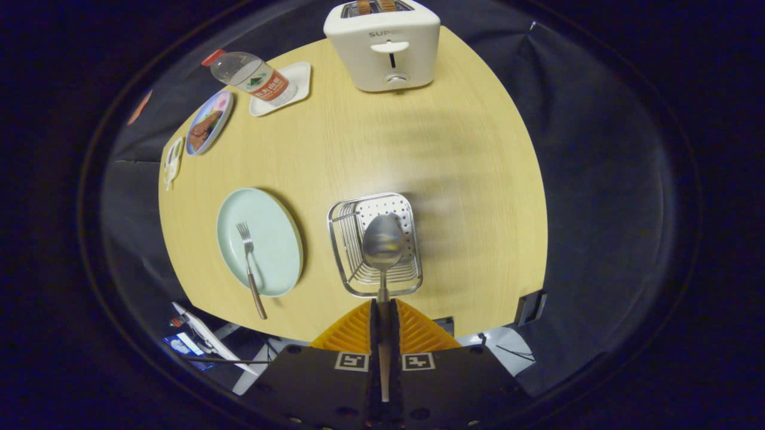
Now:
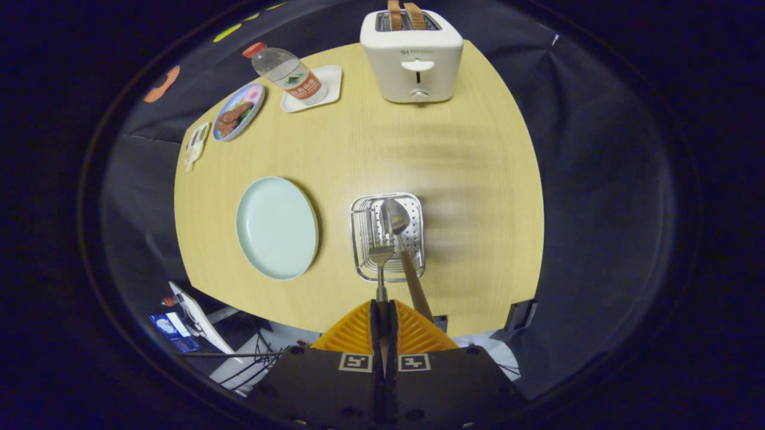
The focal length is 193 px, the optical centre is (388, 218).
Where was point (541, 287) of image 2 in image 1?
[548, 277]
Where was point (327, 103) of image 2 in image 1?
[296, 101]
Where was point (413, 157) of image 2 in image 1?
[395, 150]
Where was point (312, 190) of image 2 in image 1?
[289, 198]
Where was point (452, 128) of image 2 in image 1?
[435, 115]
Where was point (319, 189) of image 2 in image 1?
[296, 195]
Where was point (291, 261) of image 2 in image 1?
[279, 275]
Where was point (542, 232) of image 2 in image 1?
[544, 220]
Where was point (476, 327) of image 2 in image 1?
[484, 324]
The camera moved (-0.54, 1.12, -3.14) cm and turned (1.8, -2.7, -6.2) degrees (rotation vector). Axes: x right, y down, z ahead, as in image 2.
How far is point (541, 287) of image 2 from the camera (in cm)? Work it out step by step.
In image 1: (548, 277)
Lens distortion: too large to triangulate
Depth ≈ 27.1 cm
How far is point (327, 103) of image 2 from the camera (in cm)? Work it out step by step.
In image 1: (296, 101)
Lens distortion: too large to triangulate
Depth ≈ 28.6 cm
